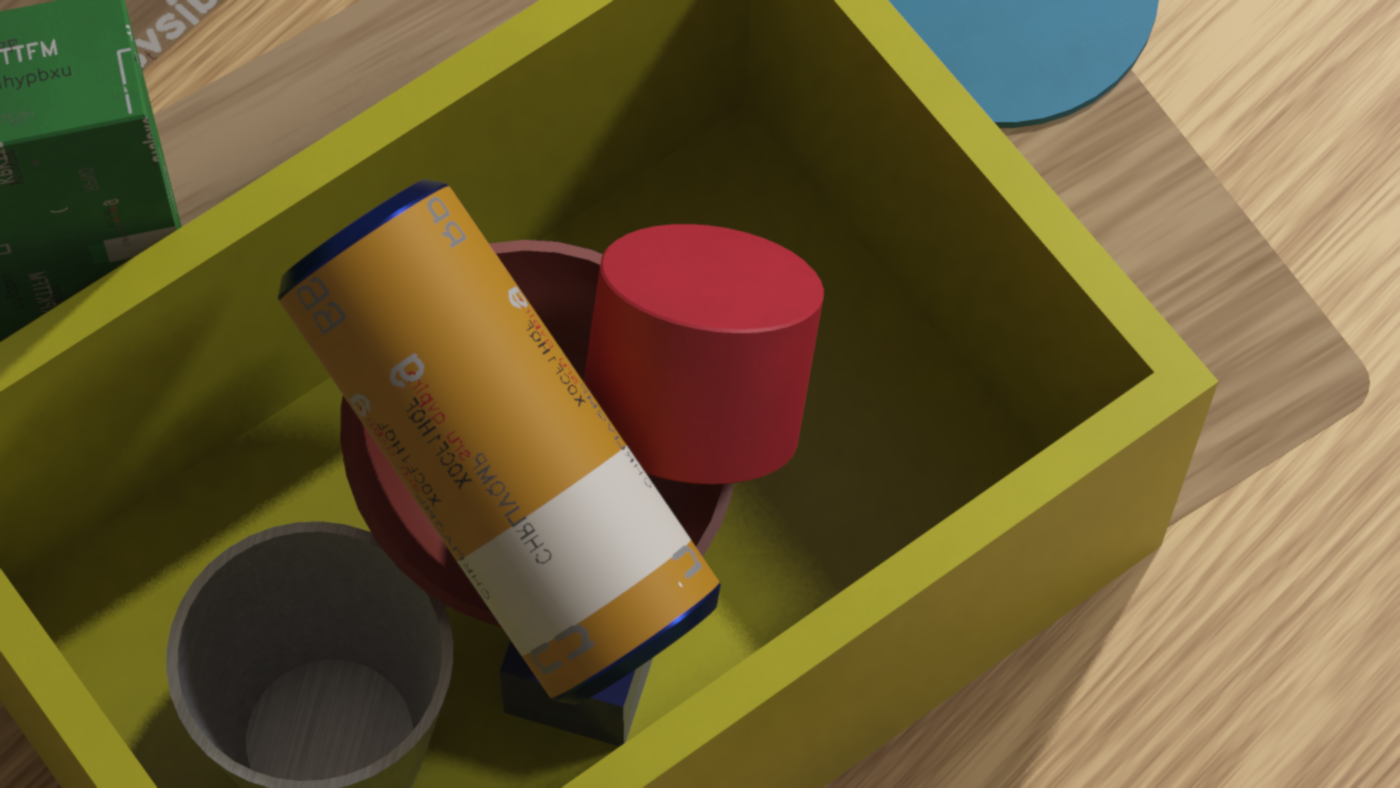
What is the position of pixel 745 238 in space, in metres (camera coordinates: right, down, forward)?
(0.012, -0.042, 1.014)

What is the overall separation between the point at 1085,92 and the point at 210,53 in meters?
0.27

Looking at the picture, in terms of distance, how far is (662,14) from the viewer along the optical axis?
1.07 metres

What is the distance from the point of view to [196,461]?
1.11 m

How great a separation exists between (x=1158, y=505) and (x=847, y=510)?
9.6cm

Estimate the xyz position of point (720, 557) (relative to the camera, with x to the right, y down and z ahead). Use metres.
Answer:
(0.006, 0.048, 1.103)

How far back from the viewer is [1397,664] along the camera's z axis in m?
1.10

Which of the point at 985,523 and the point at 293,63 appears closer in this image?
the point at 985,523

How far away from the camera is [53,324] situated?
3.286ft

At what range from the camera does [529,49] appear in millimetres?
1037

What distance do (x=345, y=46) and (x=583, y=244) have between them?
0.10m

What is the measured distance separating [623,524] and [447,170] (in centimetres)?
15.1

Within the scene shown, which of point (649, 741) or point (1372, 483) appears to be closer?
point (649, 741)

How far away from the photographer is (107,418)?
104.8 centimetres

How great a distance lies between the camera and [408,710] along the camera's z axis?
3.539 feet

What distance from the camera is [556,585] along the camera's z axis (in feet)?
3.13

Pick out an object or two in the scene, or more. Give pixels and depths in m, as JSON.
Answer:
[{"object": "cylinder", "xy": [703, 350], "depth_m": 0.970}, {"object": "cup", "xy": [310, 661], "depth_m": 1.083}]

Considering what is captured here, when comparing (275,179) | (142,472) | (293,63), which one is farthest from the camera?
(293,63)
